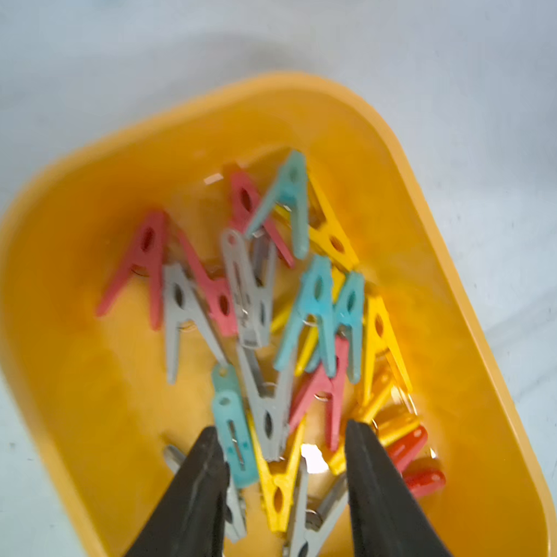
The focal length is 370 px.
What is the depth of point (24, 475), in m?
0.170
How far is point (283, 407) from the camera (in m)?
0.170
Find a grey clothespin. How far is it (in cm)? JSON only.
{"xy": [183, 310], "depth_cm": 17.1}
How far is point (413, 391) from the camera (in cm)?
19.0
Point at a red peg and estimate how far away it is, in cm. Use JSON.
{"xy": [321, 385], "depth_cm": 17.7}
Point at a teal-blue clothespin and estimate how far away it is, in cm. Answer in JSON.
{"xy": [288, 192], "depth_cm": 16.9}
